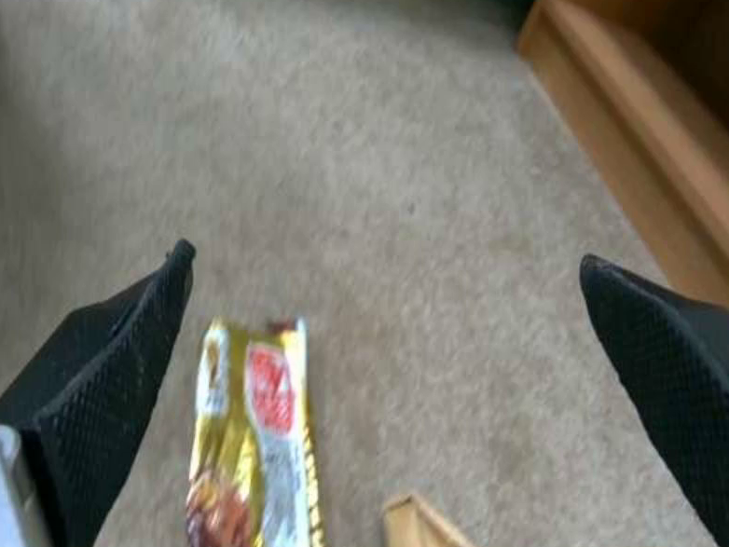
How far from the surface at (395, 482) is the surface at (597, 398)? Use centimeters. 19.5cm.
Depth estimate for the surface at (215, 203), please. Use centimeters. 31.9cm.
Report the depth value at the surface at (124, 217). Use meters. 0.286m.
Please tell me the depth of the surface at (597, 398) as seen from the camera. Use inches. 14.3in.
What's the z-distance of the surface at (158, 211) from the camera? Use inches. 11.7in.
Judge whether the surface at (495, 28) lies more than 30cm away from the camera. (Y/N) Y.
